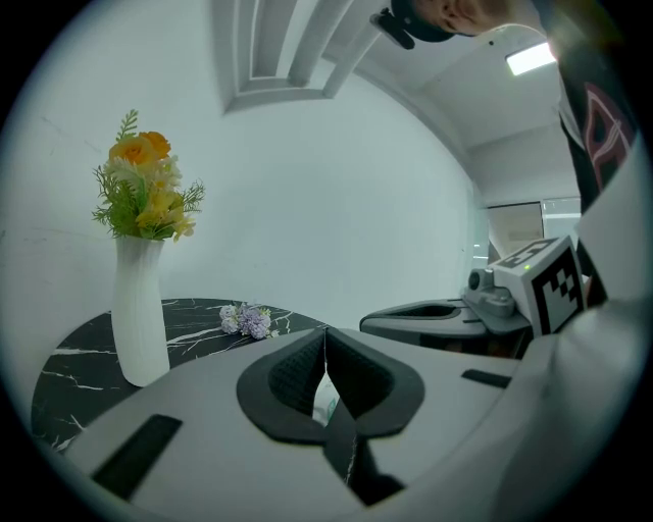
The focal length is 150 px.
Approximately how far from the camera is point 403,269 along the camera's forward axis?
988 millimetres

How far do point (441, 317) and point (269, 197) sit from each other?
2.396 ft

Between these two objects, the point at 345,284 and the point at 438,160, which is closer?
the point at 345,284

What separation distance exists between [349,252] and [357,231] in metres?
0.124

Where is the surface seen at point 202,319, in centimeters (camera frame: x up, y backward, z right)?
(-19.3, -38.5, -38.2)

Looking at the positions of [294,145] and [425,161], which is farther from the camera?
[425,161]

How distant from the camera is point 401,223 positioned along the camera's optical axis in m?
0.962

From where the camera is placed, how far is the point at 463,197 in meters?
1.439

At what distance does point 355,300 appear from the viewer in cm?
84.4

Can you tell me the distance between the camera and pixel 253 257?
25.35 inches

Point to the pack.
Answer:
[324, 402]

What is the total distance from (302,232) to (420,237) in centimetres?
90.0

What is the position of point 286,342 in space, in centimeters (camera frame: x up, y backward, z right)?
(-5.2, -8.6, -2.4)

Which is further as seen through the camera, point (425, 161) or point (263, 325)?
point (425, 161)

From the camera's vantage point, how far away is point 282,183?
670 mm

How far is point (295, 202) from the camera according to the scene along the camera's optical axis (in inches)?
27.53

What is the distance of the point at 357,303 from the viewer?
0.849 m

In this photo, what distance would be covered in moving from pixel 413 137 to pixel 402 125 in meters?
0.145
